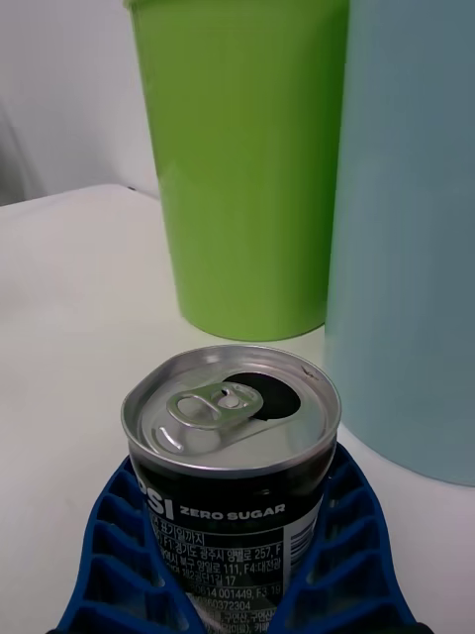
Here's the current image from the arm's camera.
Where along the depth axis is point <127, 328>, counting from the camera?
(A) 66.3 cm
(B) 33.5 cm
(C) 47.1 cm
(B)

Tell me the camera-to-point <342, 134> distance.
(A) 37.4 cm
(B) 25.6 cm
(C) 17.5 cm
(C)

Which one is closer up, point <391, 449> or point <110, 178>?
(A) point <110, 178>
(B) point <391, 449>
(B)

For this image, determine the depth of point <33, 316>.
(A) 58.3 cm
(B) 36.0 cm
(B)

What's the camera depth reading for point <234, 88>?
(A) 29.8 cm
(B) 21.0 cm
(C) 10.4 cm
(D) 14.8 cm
(B)

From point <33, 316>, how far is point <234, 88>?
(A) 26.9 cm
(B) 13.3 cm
(A)

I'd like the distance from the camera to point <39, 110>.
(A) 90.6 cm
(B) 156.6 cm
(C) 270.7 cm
(A)

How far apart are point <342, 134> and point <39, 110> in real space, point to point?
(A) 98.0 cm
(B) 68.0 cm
(A)

